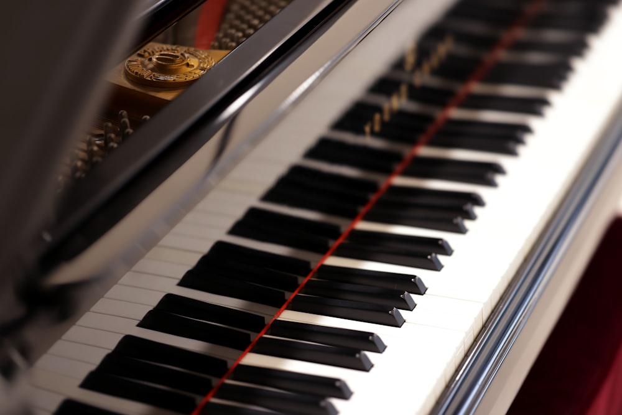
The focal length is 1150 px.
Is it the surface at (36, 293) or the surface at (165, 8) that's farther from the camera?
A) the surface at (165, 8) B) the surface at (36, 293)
A
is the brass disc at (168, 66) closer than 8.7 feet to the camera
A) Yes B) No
A
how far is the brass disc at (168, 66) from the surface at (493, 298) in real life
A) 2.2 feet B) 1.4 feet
B
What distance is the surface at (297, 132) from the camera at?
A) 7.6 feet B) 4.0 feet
B
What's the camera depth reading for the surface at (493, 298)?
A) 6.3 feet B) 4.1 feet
B
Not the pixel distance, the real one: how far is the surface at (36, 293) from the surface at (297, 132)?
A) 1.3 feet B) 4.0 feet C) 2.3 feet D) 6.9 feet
A
